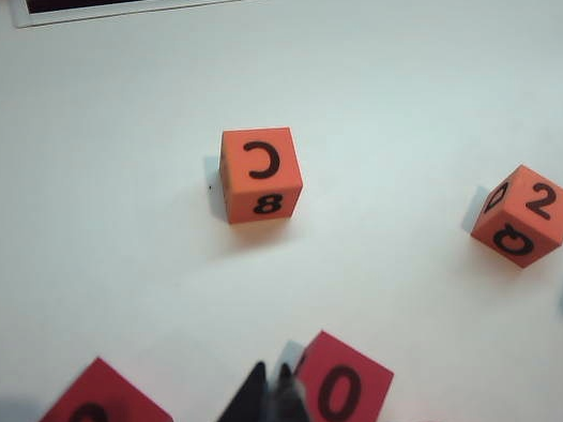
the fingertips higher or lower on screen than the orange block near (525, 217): lower
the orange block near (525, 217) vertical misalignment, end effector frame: down by 11.9 cm
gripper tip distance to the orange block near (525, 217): 31.9 cm
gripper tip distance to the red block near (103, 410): 20.2 cm
